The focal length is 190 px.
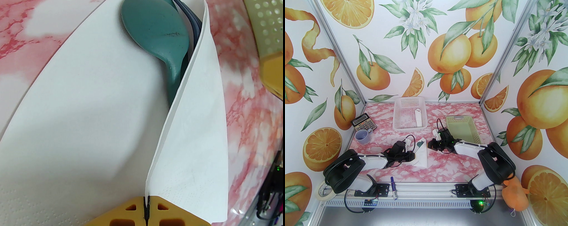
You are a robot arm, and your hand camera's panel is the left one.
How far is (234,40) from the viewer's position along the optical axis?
175mm

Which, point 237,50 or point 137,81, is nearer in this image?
point 137,81

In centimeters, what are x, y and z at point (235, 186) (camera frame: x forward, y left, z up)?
(18.1, -10.7, -8.5)

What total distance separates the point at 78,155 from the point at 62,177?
0.040 feet

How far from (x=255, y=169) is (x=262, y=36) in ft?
0.670

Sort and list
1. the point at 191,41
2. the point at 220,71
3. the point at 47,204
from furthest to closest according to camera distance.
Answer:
the point at 220,71, the point at 191,41, the point at 47,204

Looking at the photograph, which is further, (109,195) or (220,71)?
(220,71)

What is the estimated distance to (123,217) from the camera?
0.069 metres

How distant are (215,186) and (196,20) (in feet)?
0.427

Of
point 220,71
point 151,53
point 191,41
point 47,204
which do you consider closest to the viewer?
point 47,204

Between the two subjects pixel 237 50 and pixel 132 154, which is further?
pixel 237 50

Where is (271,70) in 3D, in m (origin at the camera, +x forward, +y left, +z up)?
(0.096, -0.083, 0.027)

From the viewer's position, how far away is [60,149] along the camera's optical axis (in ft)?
0.225

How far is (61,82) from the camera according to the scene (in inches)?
2.71

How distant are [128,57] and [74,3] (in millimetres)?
39

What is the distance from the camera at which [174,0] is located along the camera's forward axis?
4.20 inches

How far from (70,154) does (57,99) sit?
0.023 meters

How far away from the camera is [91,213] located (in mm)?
76

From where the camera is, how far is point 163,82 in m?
0.103

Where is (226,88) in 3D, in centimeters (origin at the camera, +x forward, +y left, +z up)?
(15.6, -7.7, 2.2)

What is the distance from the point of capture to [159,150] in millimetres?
100

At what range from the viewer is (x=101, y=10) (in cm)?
7.9

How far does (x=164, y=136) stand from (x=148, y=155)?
1.4cm
